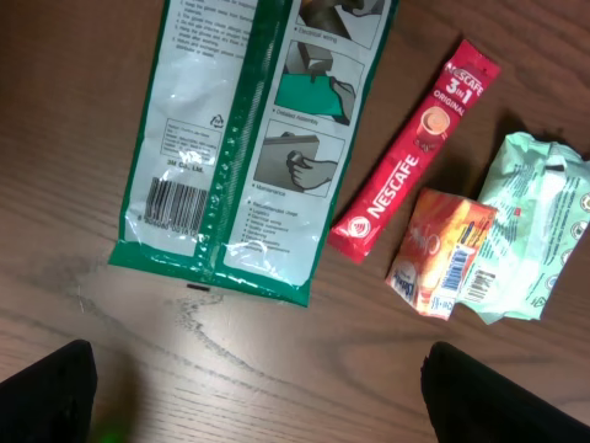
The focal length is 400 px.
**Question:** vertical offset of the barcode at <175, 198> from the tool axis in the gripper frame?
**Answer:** down by 2.6 centimetres

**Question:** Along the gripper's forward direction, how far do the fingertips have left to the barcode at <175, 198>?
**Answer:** 16.4 centimetres

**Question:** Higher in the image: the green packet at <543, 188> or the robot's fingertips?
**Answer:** the green packet at <543, 188>

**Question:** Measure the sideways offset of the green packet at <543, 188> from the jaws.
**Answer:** right by 18.8 centimetres

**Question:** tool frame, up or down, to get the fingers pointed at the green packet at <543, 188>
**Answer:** down

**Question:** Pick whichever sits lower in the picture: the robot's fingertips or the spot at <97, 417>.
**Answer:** the spot at <97, 417>

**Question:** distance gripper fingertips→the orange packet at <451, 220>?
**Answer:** 18.2 centimetres

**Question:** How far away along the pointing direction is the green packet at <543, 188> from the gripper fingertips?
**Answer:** 17.2 centimetres

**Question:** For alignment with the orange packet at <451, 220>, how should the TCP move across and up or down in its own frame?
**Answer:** right by 11.4 centimetres; down by 2.9 centimetres

